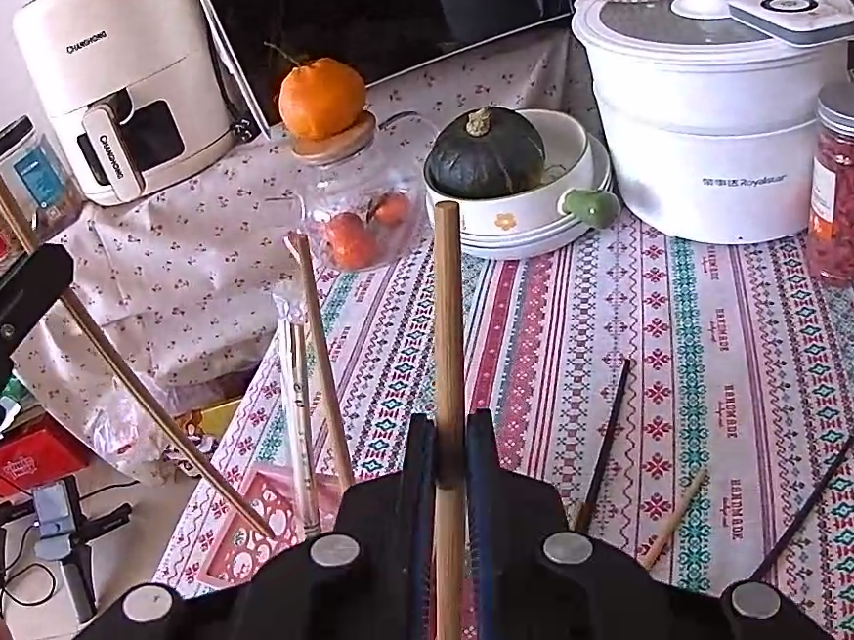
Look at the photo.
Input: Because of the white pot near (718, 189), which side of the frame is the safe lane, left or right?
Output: left
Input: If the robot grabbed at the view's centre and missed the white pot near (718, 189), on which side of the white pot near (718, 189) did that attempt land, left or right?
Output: left
